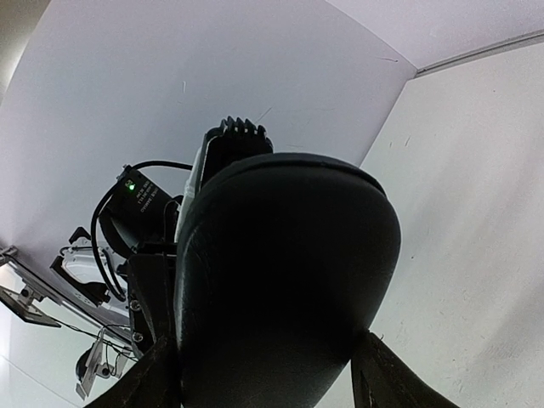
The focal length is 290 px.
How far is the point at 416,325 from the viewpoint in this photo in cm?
28.5

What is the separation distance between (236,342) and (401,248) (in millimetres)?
369

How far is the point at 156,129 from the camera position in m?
0.643

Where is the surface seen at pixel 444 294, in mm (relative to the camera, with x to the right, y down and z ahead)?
(196, 99, 271)

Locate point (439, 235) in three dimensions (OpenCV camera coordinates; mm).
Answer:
(220, 38, 325)

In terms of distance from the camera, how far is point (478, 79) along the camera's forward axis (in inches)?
14.59

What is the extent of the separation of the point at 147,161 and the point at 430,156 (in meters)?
0.600

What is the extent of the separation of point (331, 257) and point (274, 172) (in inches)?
1.01

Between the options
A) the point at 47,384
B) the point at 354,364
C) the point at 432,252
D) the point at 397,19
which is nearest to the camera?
the point at 354,364

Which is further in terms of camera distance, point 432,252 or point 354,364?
point 432,252

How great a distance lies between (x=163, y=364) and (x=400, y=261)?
14.52 inches

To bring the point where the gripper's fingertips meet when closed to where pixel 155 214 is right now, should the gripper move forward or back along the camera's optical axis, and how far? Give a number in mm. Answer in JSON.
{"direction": "forward", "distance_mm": 135}

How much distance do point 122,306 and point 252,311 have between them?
48.6cm

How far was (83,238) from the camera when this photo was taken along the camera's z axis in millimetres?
417

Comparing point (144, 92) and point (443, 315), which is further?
point (144, 92)

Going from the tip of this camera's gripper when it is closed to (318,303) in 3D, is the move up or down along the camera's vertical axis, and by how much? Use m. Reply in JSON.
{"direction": "up", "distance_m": 0.024}

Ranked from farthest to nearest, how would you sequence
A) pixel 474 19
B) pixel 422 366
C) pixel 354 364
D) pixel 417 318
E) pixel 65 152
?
pixel 65 152 → pixel 474 19 → pixel 417 318 → pixel 422 366 → pixel 354 364

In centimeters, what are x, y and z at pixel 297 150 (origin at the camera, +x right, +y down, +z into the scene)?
(7.6, -13.0, 68.6)

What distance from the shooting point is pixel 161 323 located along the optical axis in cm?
11.4

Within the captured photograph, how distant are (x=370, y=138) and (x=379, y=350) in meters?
0.693

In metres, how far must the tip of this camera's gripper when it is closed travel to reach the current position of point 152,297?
0.062

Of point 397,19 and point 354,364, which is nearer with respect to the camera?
point 354,364

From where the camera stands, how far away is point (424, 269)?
322 mm

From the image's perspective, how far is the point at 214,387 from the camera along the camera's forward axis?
0.082 metres

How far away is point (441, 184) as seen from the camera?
1.204ft

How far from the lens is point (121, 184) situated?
21.9 cm

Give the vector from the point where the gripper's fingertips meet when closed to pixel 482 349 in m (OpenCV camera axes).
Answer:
(0.194, 0.079, 0.096)
